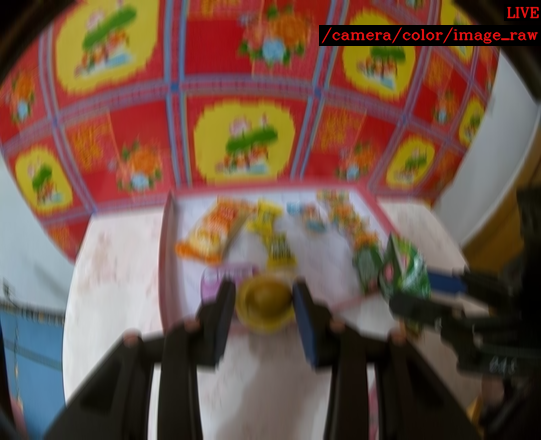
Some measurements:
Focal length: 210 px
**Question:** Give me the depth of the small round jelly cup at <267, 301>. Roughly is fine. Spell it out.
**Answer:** Eleven centimetres

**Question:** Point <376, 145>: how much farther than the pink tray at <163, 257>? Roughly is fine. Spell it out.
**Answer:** Seven centimetres

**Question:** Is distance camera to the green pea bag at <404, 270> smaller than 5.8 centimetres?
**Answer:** No

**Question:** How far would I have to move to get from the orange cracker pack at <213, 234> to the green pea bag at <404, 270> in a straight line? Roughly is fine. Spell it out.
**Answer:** Seventeen centimetres

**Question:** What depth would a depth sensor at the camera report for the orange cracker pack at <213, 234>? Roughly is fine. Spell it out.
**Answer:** Twenty-one centimetres

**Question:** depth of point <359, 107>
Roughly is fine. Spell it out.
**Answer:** Twenty centimetres

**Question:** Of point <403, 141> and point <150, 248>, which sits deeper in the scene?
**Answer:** Point <403, 141>

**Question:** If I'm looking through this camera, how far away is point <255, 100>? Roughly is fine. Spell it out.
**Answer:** Eighteen centimetres

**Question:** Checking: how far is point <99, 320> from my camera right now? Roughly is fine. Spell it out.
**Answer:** Fifteen centimetres

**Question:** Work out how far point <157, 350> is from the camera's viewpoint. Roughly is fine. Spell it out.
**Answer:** Six centimetres

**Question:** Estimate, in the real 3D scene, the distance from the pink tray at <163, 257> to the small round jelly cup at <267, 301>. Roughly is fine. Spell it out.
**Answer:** Twelve centimetres

